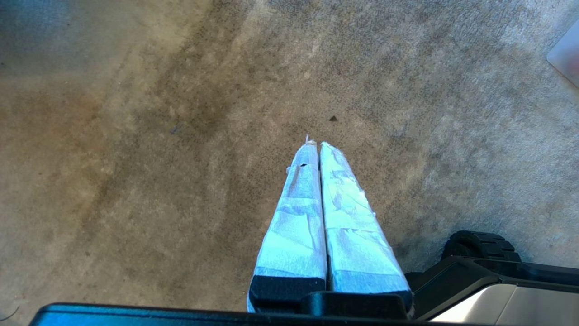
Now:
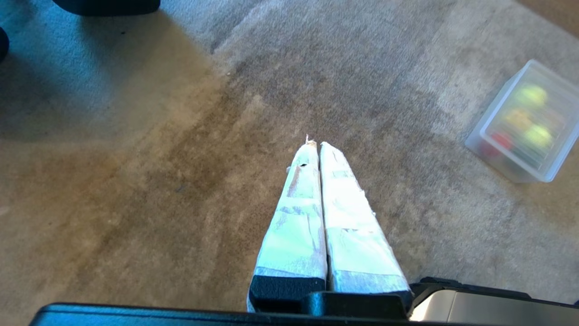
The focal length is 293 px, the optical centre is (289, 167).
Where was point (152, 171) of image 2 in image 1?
[140, 110]
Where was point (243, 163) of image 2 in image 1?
[248, 95]
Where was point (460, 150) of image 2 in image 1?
[537, 67]
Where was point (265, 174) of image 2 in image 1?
[276, 108]
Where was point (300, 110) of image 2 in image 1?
[320, 17]
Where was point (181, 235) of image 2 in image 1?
[184, 183]
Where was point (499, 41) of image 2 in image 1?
out of view
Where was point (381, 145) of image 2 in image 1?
[428, 63]
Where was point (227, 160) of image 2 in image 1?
[228, 92]
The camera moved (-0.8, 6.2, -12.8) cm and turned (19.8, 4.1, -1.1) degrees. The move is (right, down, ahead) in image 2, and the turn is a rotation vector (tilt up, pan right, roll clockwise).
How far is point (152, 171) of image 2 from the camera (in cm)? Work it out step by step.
Match in image 1: (140, 110)
Lens distortion: small
Corrected for the turn = (140, 110) rotated by (-19.8, -4.1, 1.1) degrees = (114, 209)
Shift in x = 114 − 152 = -38 px
Pixels from centre = 114 − 289 = -175 px
Depth = (focal length × move right − pixels from centre × move ahead) ÷ shift = (293 × (-0.8) − (-175) × (-12.8)) ÷ (-38) = (-234.4 − 2240) ÷ (-38) = -2474.4 ÷ (-38) = 65.1 cm
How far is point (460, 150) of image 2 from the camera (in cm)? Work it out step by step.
Match in image 1: (537, 67)
Lens distortion: small
Corrected for the turn = (537, 67) rotated by (-19.8, -4.1, 1.1) degrees = (493, 178)
Shift in x = 493 − 460 = 33 px
Pixels from centre = 493 − 289 = 204 px
Depth = (focal length × move right − pixels from centre × move ahead) ÷ shift = (293 × (-0.8) − 204 × (-12.8)) ÷ 33 = (-234.4 − (-2611.2)) ÷ 33 = 2376.8 ÷ 33 = 72.0 cm
